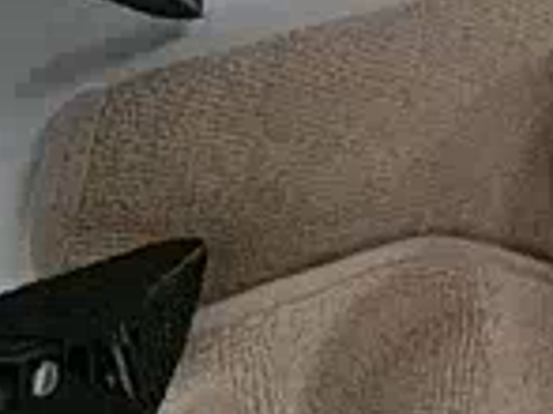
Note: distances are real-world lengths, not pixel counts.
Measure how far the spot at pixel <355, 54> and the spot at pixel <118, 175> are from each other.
63 mm
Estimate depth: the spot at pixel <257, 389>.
210 mm
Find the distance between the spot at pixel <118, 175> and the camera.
198 mm
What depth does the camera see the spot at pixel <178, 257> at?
191 mm
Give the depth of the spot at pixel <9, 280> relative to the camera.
207 mm
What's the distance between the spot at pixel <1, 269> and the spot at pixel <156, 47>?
60 mm
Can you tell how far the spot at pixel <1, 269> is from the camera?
205 mm
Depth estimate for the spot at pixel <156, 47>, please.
202 mm
